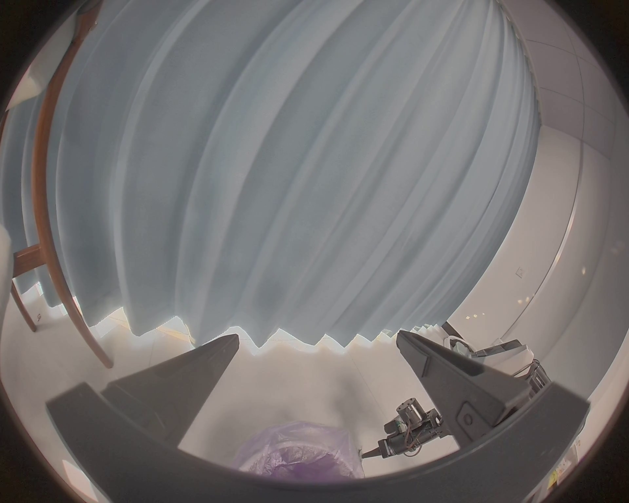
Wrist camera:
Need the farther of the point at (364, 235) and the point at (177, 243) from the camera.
The point at (364, 235)
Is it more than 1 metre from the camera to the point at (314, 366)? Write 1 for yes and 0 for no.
0
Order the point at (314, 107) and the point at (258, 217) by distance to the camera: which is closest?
The point at (314, 107)
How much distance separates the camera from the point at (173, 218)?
0.296 metres
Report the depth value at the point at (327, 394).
0.506 metres
